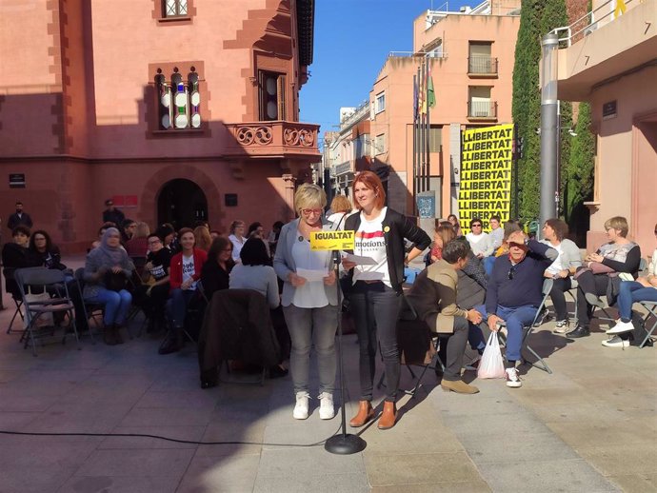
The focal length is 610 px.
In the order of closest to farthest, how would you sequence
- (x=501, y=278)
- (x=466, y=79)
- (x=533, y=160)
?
(x=501, y=278)
(x=533, y=160)
(x=466, y=79)

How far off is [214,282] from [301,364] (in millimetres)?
2014

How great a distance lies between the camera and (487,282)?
621 cm

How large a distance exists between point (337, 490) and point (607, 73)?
12199mm

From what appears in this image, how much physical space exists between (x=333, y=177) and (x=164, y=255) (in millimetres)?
58221

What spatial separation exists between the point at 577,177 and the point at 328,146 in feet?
176

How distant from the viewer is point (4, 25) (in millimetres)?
17562

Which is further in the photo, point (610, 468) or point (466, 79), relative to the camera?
point (466, 79)

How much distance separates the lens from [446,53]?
40250 millimetres

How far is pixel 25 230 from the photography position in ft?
27.5

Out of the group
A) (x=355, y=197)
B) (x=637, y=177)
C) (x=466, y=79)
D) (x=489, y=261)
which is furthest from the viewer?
(x=466, y=79)

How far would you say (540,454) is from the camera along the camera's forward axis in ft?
13.3

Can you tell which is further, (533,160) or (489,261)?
(533,160)

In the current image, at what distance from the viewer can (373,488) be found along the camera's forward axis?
11.9 feet

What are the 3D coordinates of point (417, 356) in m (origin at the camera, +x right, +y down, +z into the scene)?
(0.77, 0.95, 5.21)

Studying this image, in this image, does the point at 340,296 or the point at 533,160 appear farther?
the point at 533,160

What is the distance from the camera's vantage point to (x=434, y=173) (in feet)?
133

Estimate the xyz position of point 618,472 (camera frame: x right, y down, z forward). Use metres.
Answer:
(1.79, 1.39, 3.73)

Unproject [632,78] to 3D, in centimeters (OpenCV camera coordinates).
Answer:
(625, -345, 1246)

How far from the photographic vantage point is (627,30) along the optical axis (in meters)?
10.9

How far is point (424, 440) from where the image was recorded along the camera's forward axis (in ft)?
14.3

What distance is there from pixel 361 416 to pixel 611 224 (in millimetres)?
4569

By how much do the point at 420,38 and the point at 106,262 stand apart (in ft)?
138
